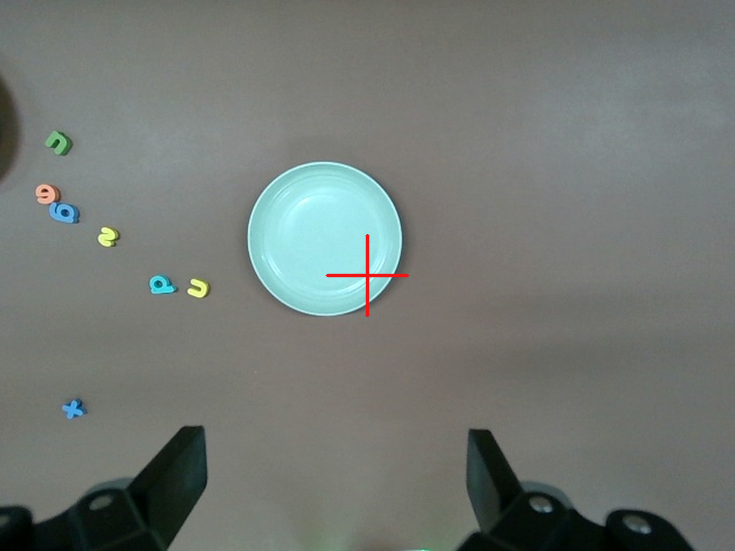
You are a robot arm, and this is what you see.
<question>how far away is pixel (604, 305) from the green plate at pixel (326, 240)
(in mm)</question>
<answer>approximately 389 millimeters</answer>
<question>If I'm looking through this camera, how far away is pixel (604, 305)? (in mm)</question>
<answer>approximately 605 millimeters</answer>
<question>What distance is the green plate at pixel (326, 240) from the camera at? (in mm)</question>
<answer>approximately 590 millimeters</answer>
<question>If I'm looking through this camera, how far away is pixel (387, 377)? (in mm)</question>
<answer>approximately 628 millimeters</answer>
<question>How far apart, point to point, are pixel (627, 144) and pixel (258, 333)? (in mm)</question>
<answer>approximately 551 millimeters</answer>
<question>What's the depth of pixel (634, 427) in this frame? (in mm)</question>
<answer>approximately 635 millimeters</answer>
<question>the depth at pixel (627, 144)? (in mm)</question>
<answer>approximately 569 millimeters</answer>
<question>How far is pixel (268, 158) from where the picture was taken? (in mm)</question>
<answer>approximately 579 millimeters</answer>
